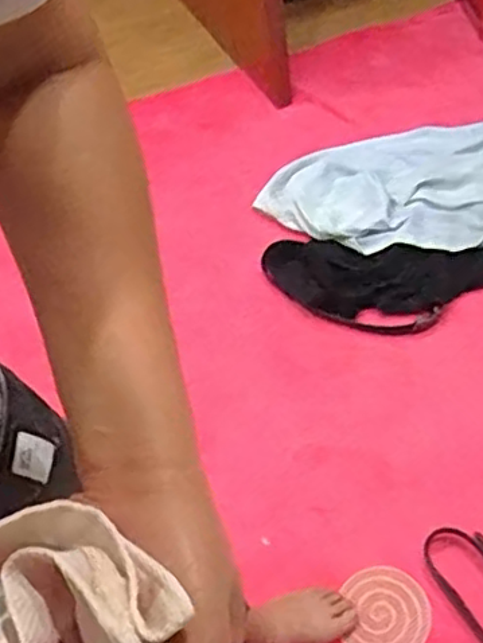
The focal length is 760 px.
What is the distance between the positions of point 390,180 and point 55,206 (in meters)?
1.425

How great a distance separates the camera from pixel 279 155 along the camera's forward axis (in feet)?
5.986

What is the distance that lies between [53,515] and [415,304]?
1235 mm

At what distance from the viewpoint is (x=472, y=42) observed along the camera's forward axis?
78.19 inches

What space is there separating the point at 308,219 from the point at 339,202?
8.2 centimetres

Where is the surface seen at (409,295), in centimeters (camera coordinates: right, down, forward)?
(33.4, -5.2, 148.8)

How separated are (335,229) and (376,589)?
0.745 m

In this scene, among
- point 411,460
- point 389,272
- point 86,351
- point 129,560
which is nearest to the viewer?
point 129,560

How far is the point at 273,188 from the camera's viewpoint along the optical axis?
1.727 meters

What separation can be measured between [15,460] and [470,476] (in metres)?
0.987

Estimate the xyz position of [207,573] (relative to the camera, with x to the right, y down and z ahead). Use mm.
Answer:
(-14, 109, 327)

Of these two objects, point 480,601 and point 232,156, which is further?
point 232,156

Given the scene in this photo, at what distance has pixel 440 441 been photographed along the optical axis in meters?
1.371

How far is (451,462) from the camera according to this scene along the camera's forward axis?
1346mm

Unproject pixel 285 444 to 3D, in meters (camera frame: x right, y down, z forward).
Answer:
(0.081, 0.222, 1.360)

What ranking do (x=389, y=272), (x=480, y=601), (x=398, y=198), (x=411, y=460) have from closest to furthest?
1. (x=480, y=601)
2. (x=411, y=460)
3. (x=389, y=272)
4. (x=398, y=198)

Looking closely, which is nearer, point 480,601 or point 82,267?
point 82,267

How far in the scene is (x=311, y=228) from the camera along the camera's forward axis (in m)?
1.630

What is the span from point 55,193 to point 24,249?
3.8 centimetres

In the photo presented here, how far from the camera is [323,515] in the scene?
1.283 meters

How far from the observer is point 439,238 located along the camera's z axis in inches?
61.23

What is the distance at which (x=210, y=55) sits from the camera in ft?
6.737

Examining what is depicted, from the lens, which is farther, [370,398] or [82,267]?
[370,398]
